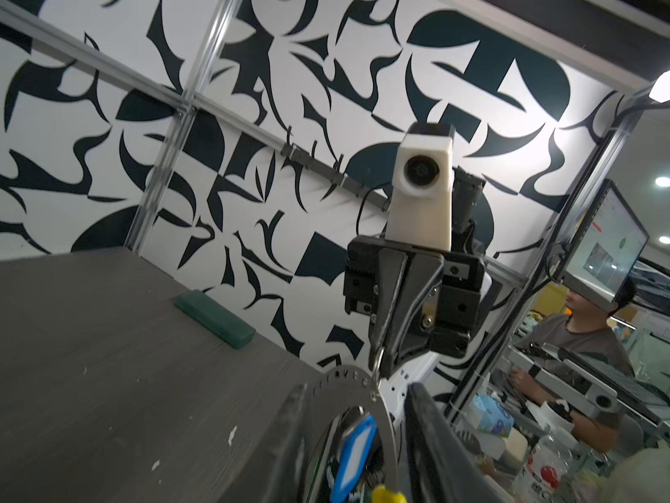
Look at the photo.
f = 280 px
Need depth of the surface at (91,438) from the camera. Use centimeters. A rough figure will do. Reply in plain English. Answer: The depth is 40 centimeters.
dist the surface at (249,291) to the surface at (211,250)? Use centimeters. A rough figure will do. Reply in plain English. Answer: I'd say 16 centimeters.
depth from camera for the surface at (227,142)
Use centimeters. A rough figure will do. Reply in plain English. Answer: 82 centimeters or so.
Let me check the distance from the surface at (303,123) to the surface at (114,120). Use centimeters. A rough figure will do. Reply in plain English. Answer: Roughly 43 centimeters in a straight line.
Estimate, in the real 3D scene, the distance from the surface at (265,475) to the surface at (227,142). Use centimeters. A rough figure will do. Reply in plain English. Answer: Close to 87 centimeters.
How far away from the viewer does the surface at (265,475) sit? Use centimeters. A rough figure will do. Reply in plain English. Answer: Close to 6 centimeters.
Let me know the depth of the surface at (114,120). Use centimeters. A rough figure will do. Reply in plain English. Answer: The camera is 68 centimeters from the surface at (114,120).
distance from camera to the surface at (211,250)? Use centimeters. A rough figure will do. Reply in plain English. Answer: About 86 centimeters.
